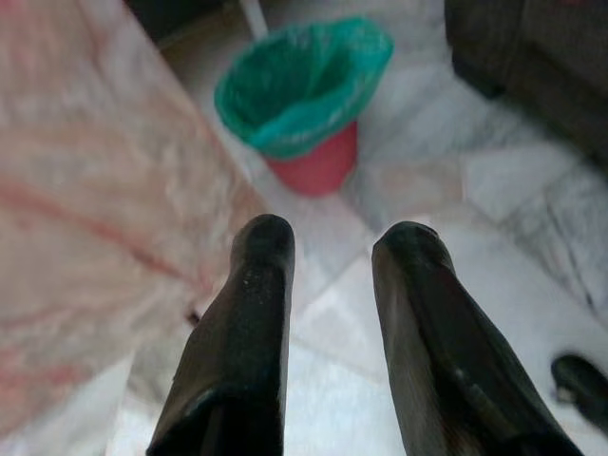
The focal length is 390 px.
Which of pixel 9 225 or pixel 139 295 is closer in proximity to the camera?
pixel 9 225

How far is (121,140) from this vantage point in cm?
33.4

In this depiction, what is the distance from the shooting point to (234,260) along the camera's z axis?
0.085 m

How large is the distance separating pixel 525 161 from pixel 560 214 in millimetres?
138

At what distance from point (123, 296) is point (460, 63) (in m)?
0.858

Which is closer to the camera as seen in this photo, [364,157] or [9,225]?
[9,225]

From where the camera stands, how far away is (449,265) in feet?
0.279

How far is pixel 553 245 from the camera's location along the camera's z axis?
0.731 m

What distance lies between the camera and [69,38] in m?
0.262

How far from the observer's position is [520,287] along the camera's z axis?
71.1 cm

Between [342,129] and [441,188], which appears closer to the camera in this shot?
[342,129]

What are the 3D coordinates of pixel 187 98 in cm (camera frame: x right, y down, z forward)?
(-10.5, -11.7, 34.0)

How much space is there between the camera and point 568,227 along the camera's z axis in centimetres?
74.1

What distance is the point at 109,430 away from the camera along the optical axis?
2.580 ft

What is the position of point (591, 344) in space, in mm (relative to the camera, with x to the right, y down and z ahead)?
(482, 191, 645)

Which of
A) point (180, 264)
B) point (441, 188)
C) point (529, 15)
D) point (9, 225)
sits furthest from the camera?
point (441, 188)

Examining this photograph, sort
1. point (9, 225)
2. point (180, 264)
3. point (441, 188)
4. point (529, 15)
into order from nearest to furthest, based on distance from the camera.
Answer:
point (9, 225) < point (180, 264) < point (529, 15) < point (441, 188)

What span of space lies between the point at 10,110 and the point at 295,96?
62.4 cm

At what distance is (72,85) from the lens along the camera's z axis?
0.929ft

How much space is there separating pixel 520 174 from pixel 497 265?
0.218 meters

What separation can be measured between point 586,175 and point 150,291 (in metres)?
0.849

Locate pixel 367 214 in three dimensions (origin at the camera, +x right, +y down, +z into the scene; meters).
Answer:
(0.135, -0.036, 0.850)

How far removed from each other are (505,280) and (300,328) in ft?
1.328
